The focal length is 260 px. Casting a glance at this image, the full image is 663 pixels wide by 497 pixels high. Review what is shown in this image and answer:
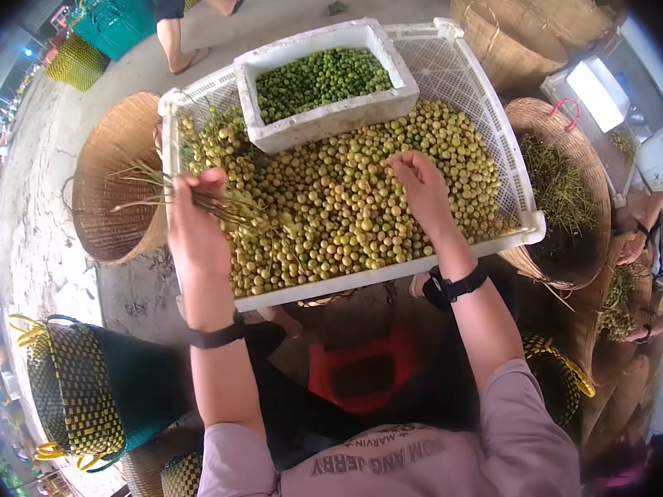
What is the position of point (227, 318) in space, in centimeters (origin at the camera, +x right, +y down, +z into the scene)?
(-11.9, 8.0, 26.8)

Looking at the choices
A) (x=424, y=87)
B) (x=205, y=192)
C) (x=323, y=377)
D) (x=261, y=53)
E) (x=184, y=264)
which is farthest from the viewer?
(x=323, y=377)

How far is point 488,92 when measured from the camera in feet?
1.400

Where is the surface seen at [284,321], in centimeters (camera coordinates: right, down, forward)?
(-16.5, 25.9, 86.6)

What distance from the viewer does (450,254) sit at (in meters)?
0.310

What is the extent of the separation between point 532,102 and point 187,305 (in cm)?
102.3

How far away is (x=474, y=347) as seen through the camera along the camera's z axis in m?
0.309

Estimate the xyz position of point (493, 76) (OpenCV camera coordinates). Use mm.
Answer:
(748, -800, 792)

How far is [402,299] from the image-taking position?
3.017ft

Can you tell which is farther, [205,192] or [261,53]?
[261,53]

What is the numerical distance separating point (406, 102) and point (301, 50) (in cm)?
25.9

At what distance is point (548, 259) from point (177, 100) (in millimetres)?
1169

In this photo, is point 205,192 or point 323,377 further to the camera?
point 323,377

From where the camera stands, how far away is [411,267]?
444 millimetres

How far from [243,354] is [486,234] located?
49.8cm

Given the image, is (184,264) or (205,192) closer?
(184,264)

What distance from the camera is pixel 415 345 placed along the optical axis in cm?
90.8

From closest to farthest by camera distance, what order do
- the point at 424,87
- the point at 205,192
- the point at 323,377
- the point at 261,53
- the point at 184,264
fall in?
the point at 184,264, the point at 205,192, the point at 261,53, the point at 424,87, the point at 323,377

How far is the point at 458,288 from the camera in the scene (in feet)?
1.034

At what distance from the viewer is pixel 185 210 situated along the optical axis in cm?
23.1

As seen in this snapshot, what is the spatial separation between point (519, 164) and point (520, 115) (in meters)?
0.413

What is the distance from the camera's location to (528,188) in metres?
0.422

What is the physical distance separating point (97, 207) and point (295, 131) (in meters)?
0.994
